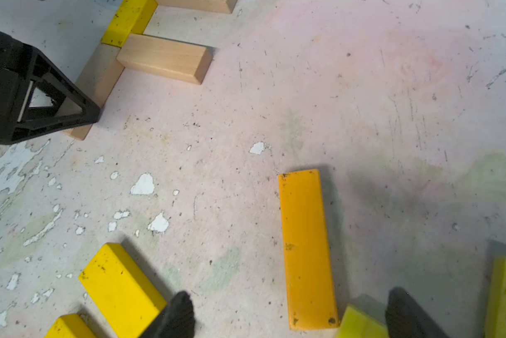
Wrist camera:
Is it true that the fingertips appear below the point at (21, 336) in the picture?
No.
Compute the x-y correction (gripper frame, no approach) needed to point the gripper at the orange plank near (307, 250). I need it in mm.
Right 16 millimetres, down 51 millimetres.
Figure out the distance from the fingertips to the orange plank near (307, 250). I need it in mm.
87 millimetres.
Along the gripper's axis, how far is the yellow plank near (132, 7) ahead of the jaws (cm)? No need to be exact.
25 centimetres.
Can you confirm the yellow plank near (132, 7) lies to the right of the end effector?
No.
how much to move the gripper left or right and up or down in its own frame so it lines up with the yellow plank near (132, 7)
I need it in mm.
Left 158 millimetres, up 73 millimetres.
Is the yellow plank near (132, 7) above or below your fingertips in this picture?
Above.
